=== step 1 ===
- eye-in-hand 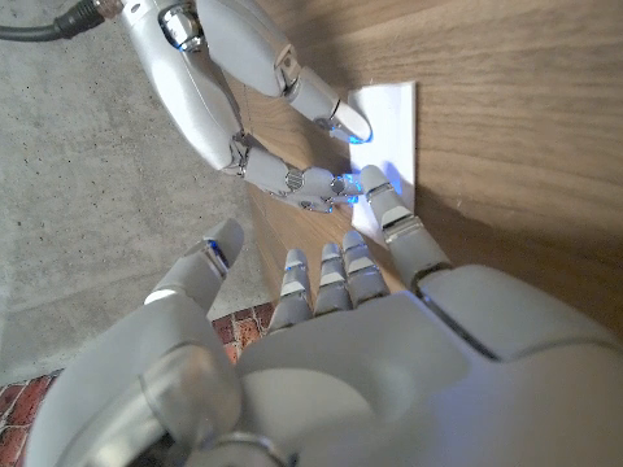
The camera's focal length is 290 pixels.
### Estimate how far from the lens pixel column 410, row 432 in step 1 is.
It's roughly 5.0 cm from the lens.

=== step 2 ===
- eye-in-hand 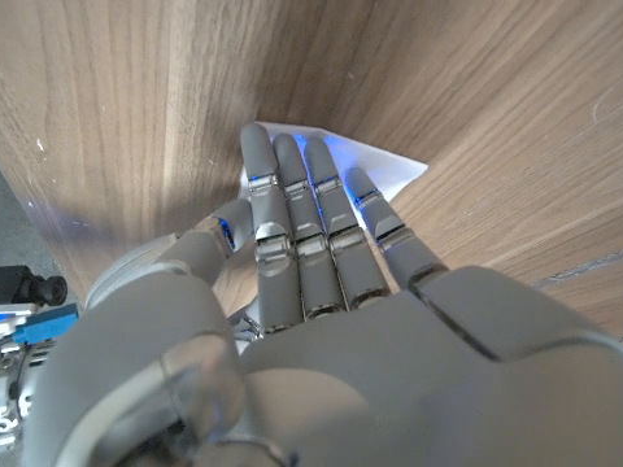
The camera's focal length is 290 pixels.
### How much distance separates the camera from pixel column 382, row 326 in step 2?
I'd say 6.7 cm.

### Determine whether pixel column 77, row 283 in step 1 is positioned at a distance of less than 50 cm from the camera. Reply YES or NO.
NO

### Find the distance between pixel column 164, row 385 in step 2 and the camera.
It's roughly 4.7 cm from the lens.

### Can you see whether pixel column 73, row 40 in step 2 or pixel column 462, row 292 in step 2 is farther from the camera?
Pixel column 73, row 40 in step 2 is the farther one.

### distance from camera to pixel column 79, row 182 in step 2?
Around 19.0 cm.

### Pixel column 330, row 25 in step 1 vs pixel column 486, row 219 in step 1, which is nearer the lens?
That's pixel column 486, row 219 in step 1.

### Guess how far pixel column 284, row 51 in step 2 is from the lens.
I'd estimate 12.9 cm.

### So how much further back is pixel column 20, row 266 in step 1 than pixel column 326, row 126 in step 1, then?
49.1 cm behind.

